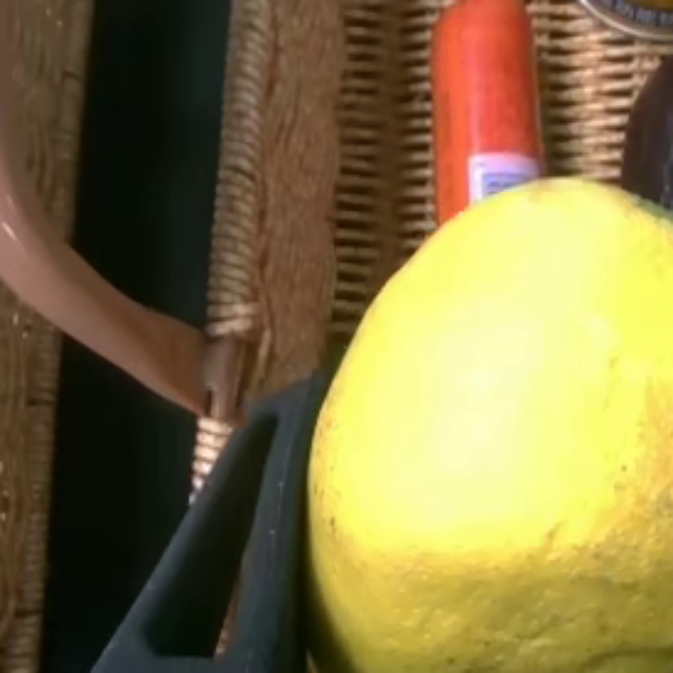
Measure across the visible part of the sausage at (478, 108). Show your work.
True size ~ 2.6 cm
Edge pixels: (435, 109), (536, 107)
Size in the image = sqrt((536 - 435)**2 + (109 - 107)**2) = 101 px
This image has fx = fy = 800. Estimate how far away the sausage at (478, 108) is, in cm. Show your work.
Depth = focal length * true size / size in the image = 800 * 2.6 / 101 = 20.6 cm
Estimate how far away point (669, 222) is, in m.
0.101
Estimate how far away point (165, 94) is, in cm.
24.0
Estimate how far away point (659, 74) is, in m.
0.197
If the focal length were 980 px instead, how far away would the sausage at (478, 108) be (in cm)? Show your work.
Depth = focal length * true size / size in the image = 980 * 2.6 / 101 = 25.2 cm
